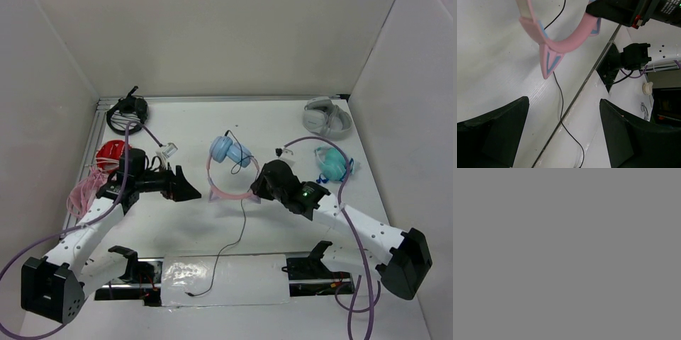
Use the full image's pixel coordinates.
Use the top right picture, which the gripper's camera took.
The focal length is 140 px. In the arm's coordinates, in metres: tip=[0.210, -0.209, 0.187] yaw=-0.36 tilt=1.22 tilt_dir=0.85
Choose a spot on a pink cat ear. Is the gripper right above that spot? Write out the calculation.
Pink cat ear: pixel (548, 60)
Where the gripper would land: (505, 105)
Error right in the picture ≈ 0.011 m
Error up in the picture ≈ 0.062 m
Picture right, in the arm's axes = (cos(yaw), sin(yaw)) = (cos(-0.36), sin(-0.36)) = (0.936, -0.352)
Picture up, in the arm's axes = (-sin(yaw), cos(yaw)) = (0.352, 0.936)
Move = error right × picture right + error up × picture up = 0.011 × (0.936, -0.352) + 0.062 × (0.352, 0.936) = (0.032, 0.054) m
Target = tip + move = (0.210, -0.209) + (0.032, 0.054) = (0.242, -0.155) m
Length of the move = √(0.032² + 0.054²) = 0.063 m
Lined up (within 0.02 m)? 0.063 ≥ 0.02, so no
